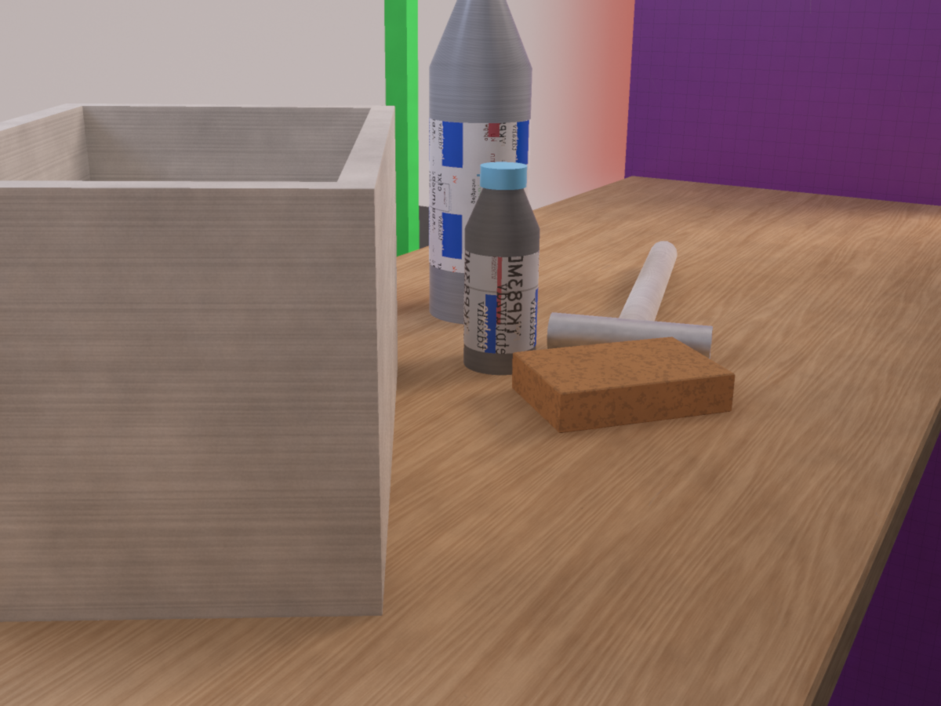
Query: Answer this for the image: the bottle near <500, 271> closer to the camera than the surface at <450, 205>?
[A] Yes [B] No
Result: [A]
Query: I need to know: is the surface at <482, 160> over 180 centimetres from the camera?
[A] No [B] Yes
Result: [A]
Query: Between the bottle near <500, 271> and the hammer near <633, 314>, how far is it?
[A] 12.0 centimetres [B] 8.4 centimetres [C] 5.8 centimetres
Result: [A]
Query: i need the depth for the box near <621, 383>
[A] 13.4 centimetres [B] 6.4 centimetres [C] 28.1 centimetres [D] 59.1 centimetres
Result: [D]
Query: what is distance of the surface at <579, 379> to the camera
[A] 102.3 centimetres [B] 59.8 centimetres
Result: [B]
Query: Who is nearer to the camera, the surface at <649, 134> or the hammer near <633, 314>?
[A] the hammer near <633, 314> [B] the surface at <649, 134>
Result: [A]
